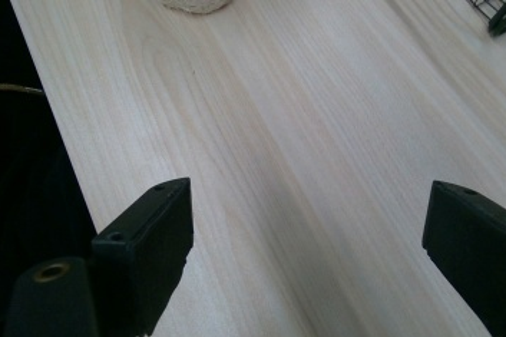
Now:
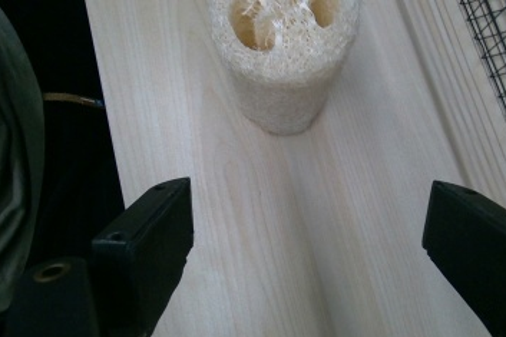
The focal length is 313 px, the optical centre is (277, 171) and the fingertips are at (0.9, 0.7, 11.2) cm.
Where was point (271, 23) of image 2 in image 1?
out of view
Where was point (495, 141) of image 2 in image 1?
out of view
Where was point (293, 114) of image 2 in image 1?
out of view
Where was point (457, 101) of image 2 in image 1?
out of view
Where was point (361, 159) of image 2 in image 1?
[290, 17]
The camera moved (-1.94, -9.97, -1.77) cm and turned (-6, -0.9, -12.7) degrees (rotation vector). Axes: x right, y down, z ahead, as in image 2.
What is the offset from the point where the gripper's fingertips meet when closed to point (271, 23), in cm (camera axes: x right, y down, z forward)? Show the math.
Match in image 1: out of view, so can't triangulate
Depth ≈ 12.5 cm
Right of the camera = (x − centre x) × depth ÷ focal length = (271 − 277) × 12.5 ÷ 313 = -0.2 cm
Down from the camera = (y − centre y) × depth ÷ focal length = (23 − 171) × 12.5 ÷ 313 = -5.9 cm
Offset = (right, down, depth) − fingertips = (-0.2, -5.9, 12.5) − (0.9, 0.7, 11.2) = (-1.1, -6.6, 1.3) cm
Between the fingers? no
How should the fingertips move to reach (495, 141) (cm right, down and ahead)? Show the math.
Match in image 1: out of view, so can't triangulate
Depth ≈ 18.8 cm
Right of the camera = (x − centre x) × depth ÷ focal length = (495 − 277) × 18.8 ÷ 313 = 13.1 cm
Down from the camera = (y − centre y) × depth ÷ focal length = (141 − 171) × 18.8 ÷ 313 = -1.8 cm
Offset = (right, down, depth) − fingertips = (13.1, -1.8, 18.8) − (0.9, 0.7, 11.2) = (12.2, -2.5, 7.6) cm
Between the fingers? no
